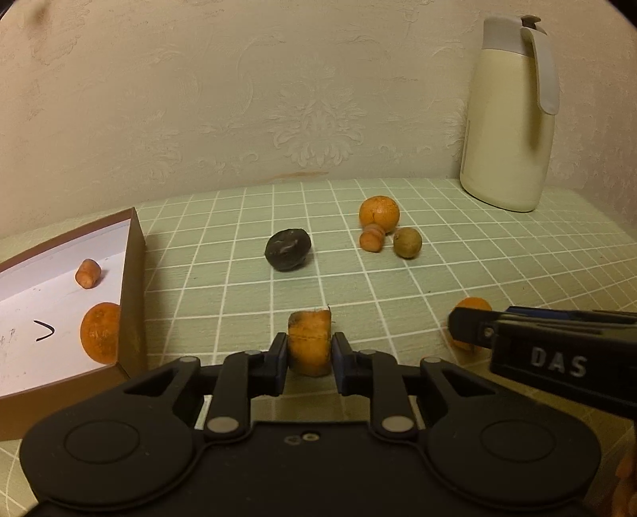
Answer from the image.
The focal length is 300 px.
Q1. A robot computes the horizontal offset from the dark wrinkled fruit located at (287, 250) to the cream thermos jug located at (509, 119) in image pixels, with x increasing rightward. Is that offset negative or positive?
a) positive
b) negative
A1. a)

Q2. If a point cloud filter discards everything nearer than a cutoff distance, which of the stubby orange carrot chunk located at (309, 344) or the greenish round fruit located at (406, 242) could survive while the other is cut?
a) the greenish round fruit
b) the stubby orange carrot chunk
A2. a)

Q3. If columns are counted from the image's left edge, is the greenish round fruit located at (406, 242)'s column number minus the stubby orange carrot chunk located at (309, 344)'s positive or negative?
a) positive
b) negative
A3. a)

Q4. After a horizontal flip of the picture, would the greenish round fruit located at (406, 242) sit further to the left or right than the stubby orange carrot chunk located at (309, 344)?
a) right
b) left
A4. b)

